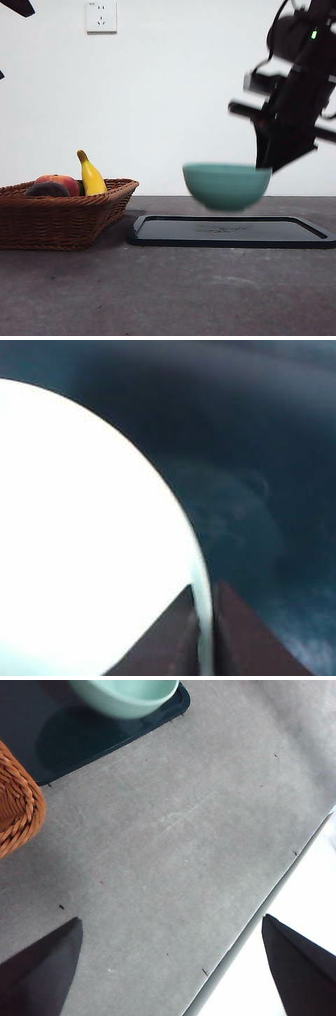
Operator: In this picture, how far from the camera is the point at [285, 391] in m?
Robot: 0.181 m
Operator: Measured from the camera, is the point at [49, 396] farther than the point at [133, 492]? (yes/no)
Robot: no
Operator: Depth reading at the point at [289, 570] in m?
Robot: 0.181 m
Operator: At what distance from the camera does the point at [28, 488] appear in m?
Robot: 0.167 m
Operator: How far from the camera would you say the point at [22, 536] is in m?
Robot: 0.175 m
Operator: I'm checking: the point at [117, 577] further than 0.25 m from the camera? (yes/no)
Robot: no
